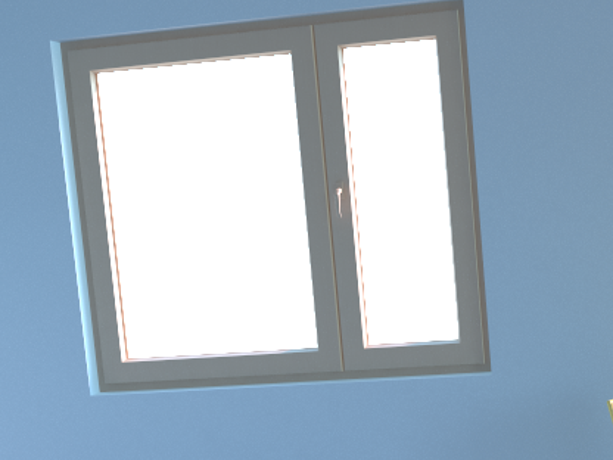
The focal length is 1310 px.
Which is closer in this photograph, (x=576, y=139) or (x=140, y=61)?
(x=576, y=139)

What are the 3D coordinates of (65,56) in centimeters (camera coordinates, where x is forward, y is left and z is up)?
(487, 85, 61)

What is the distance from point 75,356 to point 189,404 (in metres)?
0.46

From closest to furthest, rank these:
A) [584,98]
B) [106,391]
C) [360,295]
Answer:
1. [584,98]
2. [360,295]
3. [106,391]

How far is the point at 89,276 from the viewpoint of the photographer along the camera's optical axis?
16.0ft

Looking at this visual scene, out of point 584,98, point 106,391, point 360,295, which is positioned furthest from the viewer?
point 106,391

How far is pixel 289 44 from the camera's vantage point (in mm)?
4609

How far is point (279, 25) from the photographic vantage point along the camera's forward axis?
4.64 metres

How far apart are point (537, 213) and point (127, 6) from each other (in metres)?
1.59

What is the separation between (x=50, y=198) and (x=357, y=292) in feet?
3.79

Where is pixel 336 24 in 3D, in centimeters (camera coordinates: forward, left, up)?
(456, -11, 70)

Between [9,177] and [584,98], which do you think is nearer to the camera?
[584,98]

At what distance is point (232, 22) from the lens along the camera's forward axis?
15.3 ft

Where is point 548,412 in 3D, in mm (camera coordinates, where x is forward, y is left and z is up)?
(4350, -820, -614)

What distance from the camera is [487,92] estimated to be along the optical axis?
172 inches

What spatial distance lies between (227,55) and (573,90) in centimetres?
122

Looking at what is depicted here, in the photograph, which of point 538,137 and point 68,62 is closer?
point 538,137

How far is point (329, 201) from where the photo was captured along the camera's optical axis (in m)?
4.62

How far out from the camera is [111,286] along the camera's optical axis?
484 centimetres

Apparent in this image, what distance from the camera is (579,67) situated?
14.0 ft

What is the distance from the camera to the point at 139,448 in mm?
4784

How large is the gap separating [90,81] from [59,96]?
4.8 inches

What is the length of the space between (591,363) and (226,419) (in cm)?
132
